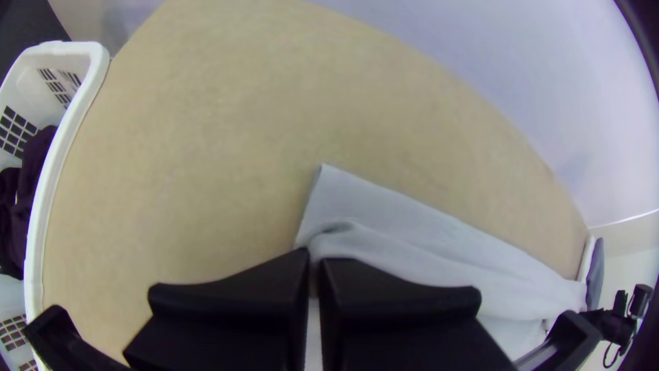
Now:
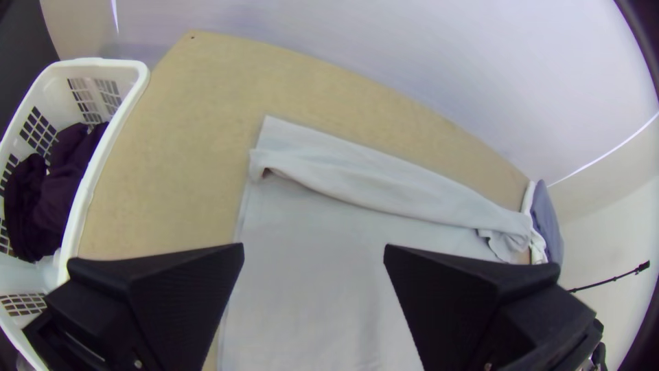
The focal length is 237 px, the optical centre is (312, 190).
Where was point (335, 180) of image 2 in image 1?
hidden
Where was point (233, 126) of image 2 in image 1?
[249, 188]
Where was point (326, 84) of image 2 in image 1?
[425, 96]
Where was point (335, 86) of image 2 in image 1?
[438, 100]
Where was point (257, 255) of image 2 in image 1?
out of view
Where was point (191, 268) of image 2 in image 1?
on the gripper
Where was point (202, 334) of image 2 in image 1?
on the gripper
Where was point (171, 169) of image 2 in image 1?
[135, 276]
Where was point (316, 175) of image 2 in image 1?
hidden
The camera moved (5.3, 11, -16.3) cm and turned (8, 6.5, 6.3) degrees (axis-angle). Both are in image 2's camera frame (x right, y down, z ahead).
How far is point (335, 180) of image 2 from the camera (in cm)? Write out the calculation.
Same point in image 1: hidden, so can't triangulate
Depth ≈ 29.7 cm
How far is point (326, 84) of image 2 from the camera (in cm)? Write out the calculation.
Same point in image 1: (425, 96)
Lens distortion: too large to triangulate
Depth ≈ 38.1 cm
